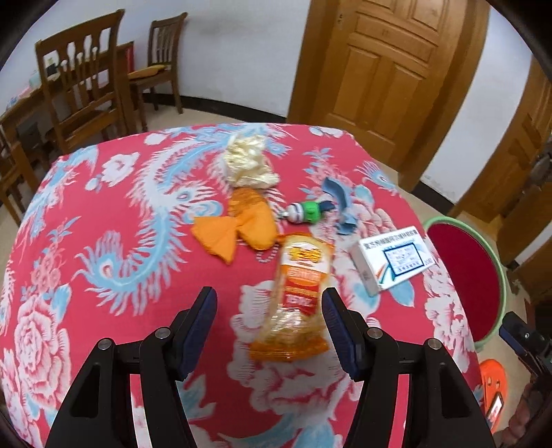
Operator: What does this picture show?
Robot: A black gripper reaches over a table with a red floral covering, where crumpled scraps, a small box and other little items lie, with wooden chairs and a door behind.
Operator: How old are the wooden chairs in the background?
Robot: Can't tell from the photo
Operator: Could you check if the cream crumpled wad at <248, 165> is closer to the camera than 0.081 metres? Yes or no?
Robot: No.
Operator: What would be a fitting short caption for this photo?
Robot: Small items on a patterned table
